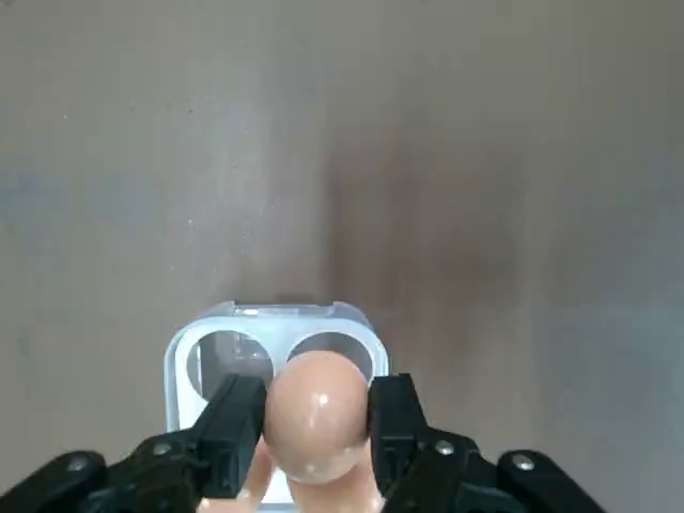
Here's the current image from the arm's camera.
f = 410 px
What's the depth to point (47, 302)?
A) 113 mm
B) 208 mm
B

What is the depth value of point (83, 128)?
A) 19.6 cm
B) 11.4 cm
A

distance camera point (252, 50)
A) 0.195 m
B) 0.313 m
A

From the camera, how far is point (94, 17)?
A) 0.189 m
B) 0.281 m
A

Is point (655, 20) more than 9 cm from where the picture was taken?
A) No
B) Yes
B

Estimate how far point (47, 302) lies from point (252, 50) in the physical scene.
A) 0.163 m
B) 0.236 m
A

